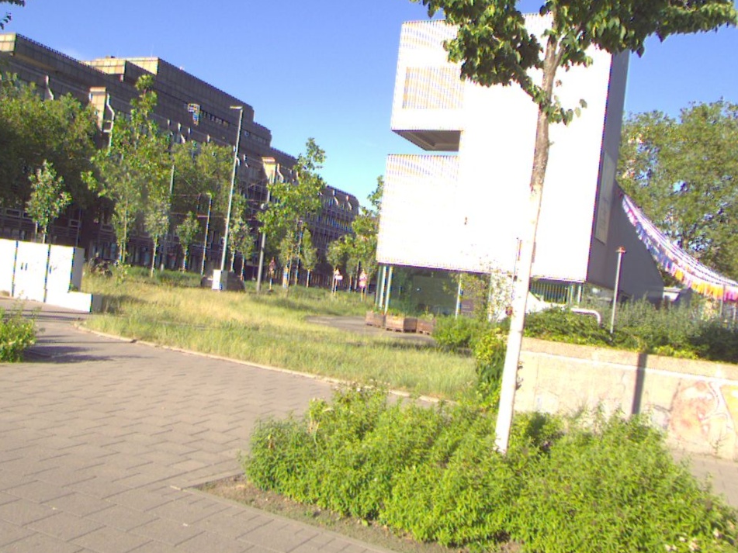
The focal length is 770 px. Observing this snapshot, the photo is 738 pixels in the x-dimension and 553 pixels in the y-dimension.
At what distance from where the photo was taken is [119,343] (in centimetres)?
1134

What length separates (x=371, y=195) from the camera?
159 ft

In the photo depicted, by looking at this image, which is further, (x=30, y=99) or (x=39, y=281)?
(x=30, y=99)

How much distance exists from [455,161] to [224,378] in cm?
2706

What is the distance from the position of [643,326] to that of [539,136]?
10734 mm

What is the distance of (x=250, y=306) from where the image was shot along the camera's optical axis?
2991 cm

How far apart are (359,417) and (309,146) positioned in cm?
3304

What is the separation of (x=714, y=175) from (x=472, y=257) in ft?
135

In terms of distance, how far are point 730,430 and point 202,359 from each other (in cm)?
656

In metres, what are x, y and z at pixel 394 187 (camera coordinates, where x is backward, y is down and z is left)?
(-36.02, -4.00, -1.10)

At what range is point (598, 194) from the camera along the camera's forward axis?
32851 millimetres

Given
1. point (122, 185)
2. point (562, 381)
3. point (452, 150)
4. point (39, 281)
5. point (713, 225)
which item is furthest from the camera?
point (713, 225)

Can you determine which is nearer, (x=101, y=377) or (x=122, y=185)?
(x=101, y=377)

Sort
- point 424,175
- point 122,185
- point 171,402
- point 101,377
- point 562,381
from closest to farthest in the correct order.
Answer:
point 171,402
point 101,377
point 562,381
point 122,185
point 424,175

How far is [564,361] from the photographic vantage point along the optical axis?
8.91 m

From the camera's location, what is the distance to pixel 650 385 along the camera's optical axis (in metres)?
8.52

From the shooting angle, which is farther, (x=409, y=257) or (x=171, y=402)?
(x=409, y=257)

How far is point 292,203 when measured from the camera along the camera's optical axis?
119 feet

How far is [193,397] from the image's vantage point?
303 inches

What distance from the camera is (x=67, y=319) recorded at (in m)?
14.8

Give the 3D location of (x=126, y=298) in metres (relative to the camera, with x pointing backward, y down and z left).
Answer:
(-21.06, 0.58, 6.85)

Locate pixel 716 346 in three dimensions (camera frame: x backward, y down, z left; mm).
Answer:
(-13367, 1132, -5795)

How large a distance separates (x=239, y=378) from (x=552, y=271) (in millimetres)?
25228
